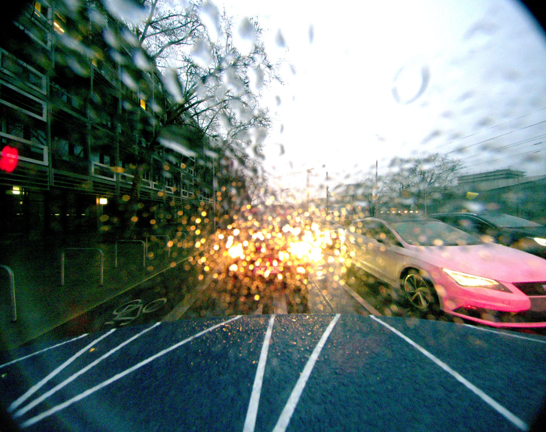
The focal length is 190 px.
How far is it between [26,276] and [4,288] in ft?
3.60

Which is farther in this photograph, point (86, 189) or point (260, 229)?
point (86, 189)

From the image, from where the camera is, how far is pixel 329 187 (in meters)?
37.2

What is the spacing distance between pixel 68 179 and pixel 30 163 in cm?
314

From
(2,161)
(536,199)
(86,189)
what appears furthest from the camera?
(536,199)

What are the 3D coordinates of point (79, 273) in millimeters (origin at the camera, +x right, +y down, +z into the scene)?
(-5843, 1652, 5746)

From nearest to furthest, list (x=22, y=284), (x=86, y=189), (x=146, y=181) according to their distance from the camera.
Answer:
(x=22, y=284)
(x=86, y=189)
(x=146, y=181)

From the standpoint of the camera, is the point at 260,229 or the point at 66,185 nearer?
the point at 260,229

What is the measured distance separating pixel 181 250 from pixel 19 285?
17.5 ft

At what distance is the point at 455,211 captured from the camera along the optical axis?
4363 centimetres

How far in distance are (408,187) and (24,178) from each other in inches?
2773

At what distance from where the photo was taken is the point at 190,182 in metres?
31.7

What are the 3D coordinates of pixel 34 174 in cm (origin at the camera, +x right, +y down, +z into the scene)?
(-1305, -236, 1042)

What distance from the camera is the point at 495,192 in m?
35.4

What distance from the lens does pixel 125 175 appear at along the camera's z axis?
17064 mm

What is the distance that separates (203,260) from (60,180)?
13.0 meters

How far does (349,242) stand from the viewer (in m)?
5.33

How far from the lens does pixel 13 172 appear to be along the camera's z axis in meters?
9.45

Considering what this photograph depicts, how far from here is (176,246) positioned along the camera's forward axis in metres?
10.7

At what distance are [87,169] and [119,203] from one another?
979 centimetres

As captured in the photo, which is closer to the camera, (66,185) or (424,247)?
(424,247)

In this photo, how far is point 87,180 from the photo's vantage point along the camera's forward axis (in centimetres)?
1346

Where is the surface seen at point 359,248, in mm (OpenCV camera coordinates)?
(2091, 745, 4720)
